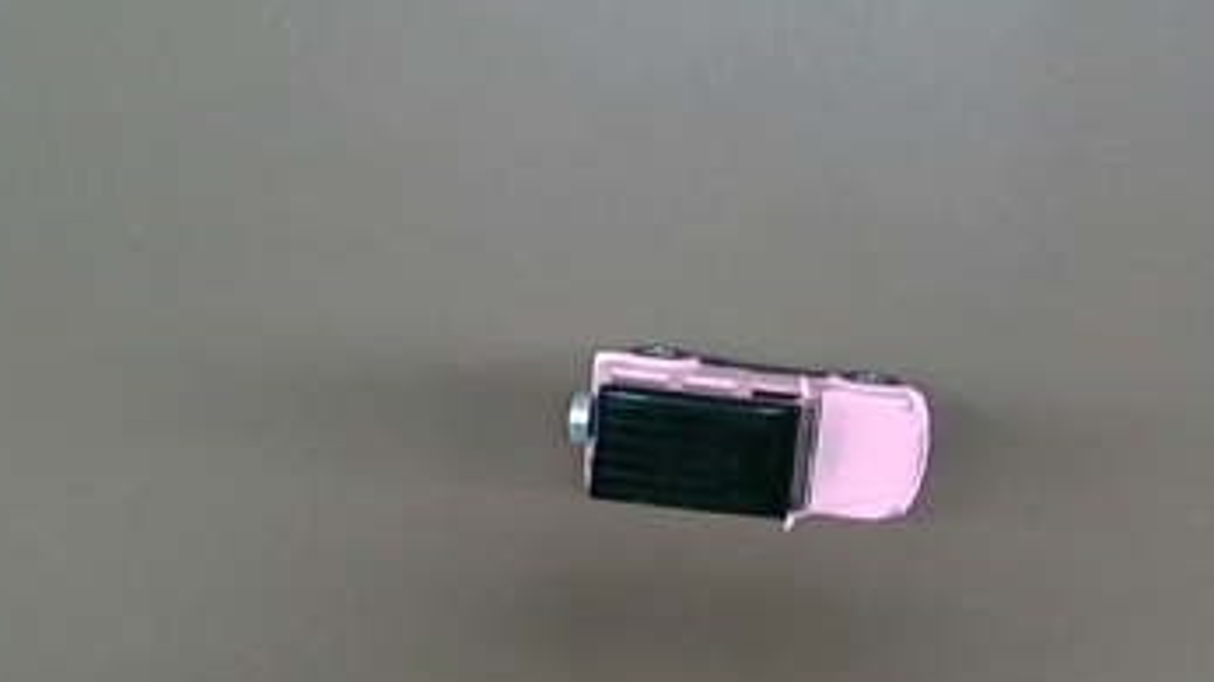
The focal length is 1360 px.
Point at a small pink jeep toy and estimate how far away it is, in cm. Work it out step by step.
Pixel: (680, 431)
Endpoints: (568, 418), (925, 460)
Span in the image = sqrt((925 - 568)**2 + (460 - 418)**2) = 359 px
Actual span ~ 13.1 cm
Depth = focal length * actual span / span in the image = 1360 * 13.1 / 359 = 49.6 cm
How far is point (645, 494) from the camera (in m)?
0.48
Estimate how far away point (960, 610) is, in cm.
53.4
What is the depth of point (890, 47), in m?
0.49
